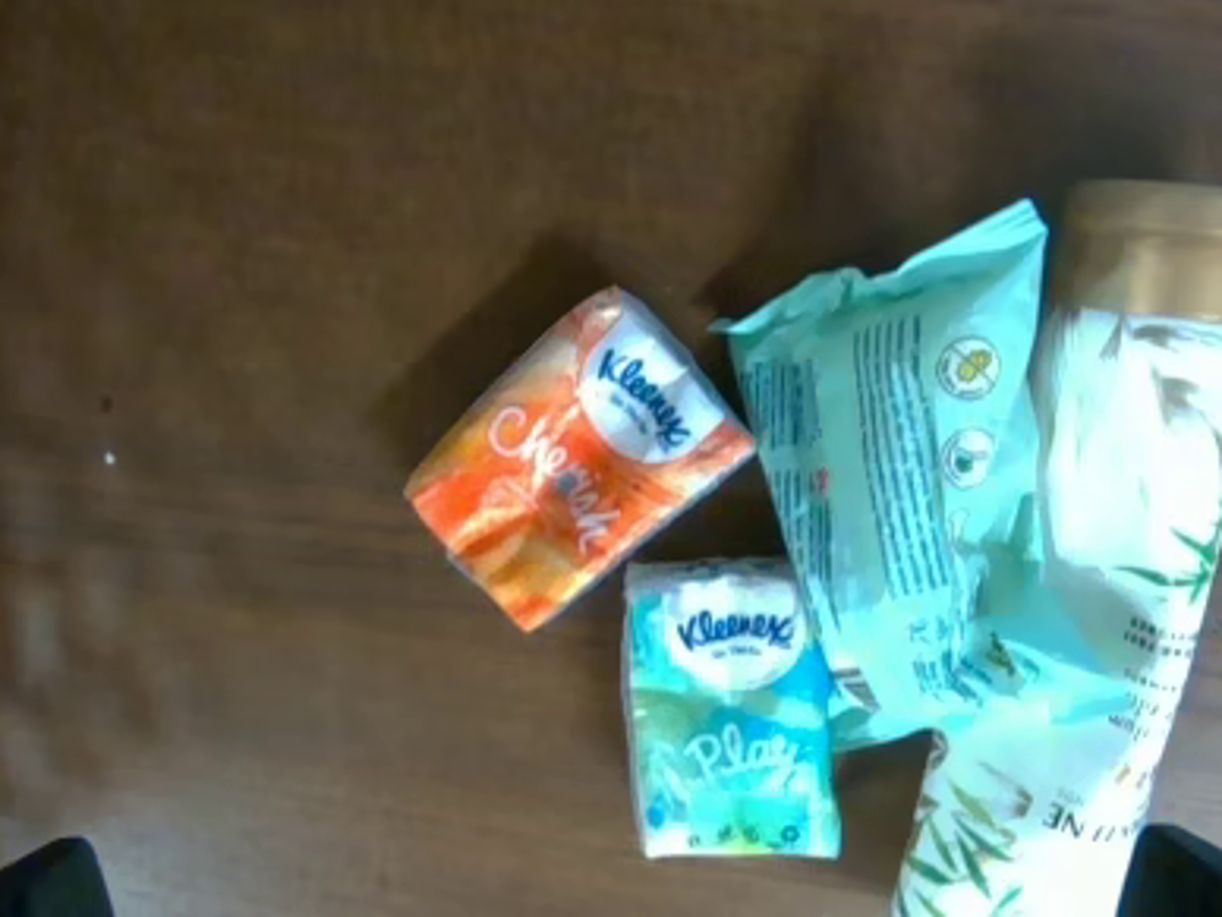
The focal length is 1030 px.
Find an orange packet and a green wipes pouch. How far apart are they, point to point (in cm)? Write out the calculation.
Orange packet: at (603, 436), depth ≈ 25.0 cm
Green wipes pouch: at (729, 679), depth ≈ 25.3 cm
Gap in the image plane ≈ 6.7 cm
Depth gap = 25.3 − 25.0 = 0.3 cm
Distance = √(gap in the image plane² + depth gap²) = √(6.7² + 0.3²) = 6.7 cm
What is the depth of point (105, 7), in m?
0.264
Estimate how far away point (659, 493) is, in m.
0.249
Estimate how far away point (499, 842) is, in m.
0.300
